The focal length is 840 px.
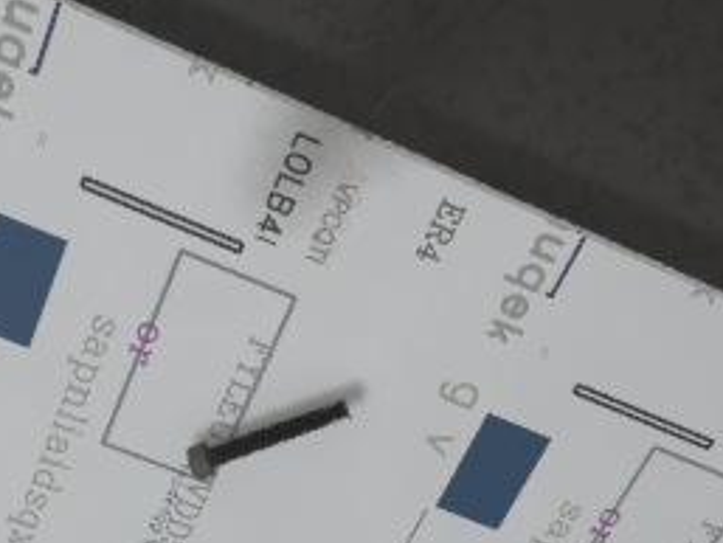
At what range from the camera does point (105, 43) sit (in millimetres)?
159

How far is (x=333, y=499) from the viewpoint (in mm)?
188

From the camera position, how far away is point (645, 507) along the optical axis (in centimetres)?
19.8

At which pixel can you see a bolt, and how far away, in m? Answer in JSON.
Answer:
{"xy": [263, 440], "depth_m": 0.177}

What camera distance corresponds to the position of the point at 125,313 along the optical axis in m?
0.172

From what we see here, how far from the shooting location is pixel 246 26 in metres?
0.175

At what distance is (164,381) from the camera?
0.177 m

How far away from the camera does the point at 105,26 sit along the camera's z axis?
0.519 ft

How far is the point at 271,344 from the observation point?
178mm

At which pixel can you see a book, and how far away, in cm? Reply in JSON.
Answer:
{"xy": [254, 296], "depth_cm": 17.5}
